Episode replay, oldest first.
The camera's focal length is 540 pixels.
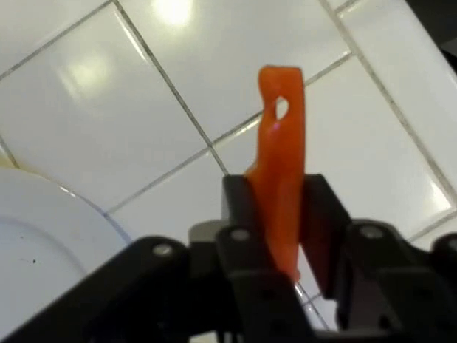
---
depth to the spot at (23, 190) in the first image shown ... 12.5 inches
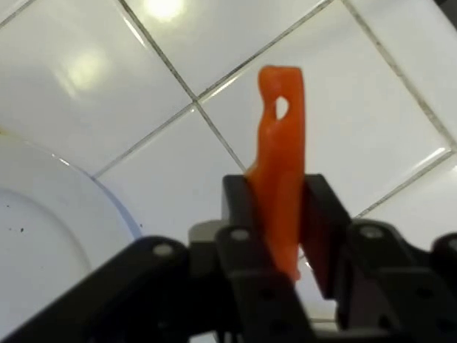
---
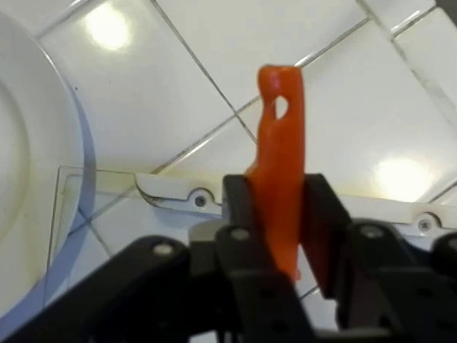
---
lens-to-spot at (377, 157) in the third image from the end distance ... 13.0 inches
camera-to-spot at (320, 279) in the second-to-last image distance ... 5.9 inches
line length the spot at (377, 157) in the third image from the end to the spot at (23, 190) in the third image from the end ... 8.3 inches
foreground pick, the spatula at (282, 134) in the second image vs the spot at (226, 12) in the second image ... the spatula at (282, 134) in the second image
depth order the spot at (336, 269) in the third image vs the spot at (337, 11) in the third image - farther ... the spot at (337, 11) in the third image
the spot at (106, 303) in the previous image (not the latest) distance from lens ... 4.0 inches
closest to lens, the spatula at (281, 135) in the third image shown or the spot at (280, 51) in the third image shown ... the spatula at (281, 135) in the third image shown
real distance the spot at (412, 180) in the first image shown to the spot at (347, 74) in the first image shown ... 2.9 inches
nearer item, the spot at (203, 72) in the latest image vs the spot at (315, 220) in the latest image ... the spot at (315, 220) in the latest image
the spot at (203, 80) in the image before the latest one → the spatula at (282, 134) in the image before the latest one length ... 6.7 inches
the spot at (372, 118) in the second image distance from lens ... 12.6 inches
